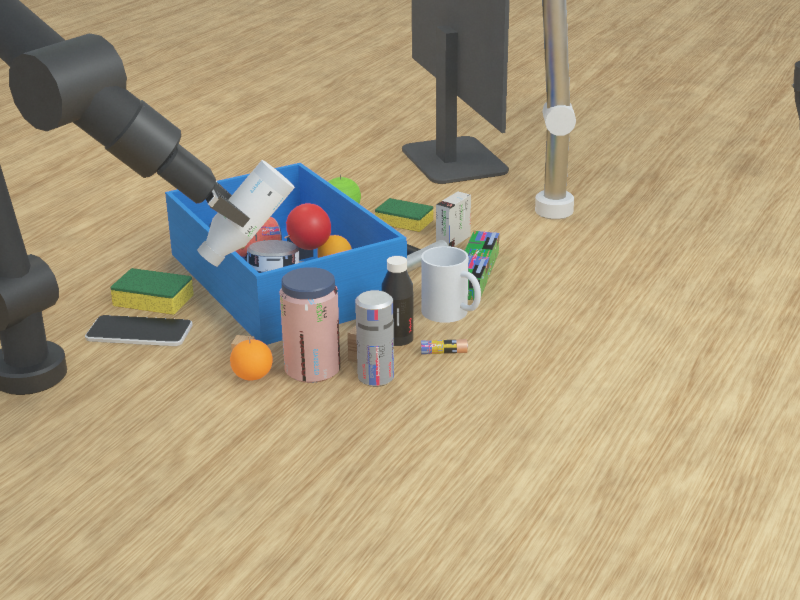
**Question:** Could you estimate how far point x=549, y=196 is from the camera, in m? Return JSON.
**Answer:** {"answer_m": 2.28}

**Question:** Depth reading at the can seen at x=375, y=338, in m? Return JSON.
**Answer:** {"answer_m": 1.73}

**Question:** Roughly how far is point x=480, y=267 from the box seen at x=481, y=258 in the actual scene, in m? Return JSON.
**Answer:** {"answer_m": 0.03}

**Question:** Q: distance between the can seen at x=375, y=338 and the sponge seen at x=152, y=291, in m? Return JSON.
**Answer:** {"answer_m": 0.44}

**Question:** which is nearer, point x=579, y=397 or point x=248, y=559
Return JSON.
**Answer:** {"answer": "point x=248, y=559"}

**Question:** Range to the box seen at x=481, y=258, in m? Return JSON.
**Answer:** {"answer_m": 2.06}

